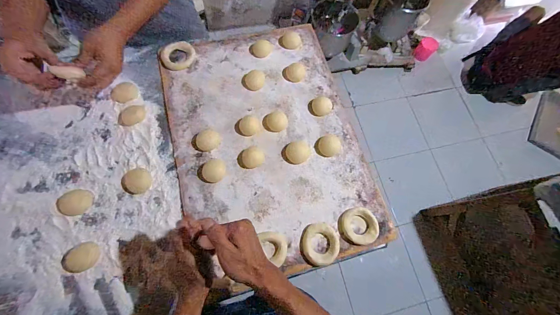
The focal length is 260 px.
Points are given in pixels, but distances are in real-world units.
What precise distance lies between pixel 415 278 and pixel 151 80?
1.563 metres

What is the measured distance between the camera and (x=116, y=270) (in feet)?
1.645

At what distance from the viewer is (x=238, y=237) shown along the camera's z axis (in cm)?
37.2

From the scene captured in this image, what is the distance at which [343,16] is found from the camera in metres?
1.497

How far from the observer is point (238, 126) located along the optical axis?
1.984 ft

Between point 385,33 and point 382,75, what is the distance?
271 millimetres

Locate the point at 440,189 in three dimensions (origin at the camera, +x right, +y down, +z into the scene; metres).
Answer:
(0.952, 0.191, 1.528)

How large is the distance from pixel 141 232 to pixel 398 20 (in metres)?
1.737

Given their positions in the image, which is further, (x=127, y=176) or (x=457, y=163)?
(x=457, y=163)

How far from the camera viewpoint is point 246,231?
1.274ft

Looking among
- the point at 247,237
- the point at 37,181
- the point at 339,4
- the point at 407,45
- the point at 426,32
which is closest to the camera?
the point at 247,237

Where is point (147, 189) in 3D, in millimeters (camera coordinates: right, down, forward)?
(-286, 68, 555)

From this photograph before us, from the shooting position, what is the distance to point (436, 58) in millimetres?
1784

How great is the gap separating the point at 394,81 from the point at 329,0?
705mm

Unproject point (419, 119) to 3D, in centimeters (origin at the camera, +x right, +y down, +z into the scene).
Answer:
(90.8, -24.9, 168.3)

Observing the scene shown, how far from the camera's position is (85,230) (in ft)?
1.703

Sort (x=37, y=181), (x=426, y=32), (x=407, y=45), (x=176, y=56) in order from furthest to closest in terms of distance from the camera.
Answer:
1. (x=426, y=32)
2. (x=407, y=45)
3. (x=176, y=56)
4. (x=37, y=181)

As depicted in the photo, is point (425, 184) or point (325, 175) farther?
point (425, 184)

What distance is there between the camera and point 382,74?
1.787 m

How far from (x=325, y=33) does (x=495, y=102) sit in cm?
136.2

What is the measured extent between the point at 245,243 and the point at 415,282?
4.610 feet

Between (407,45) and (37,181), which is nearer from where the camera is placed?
(37,181)

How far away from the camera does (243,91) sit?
0.644 m
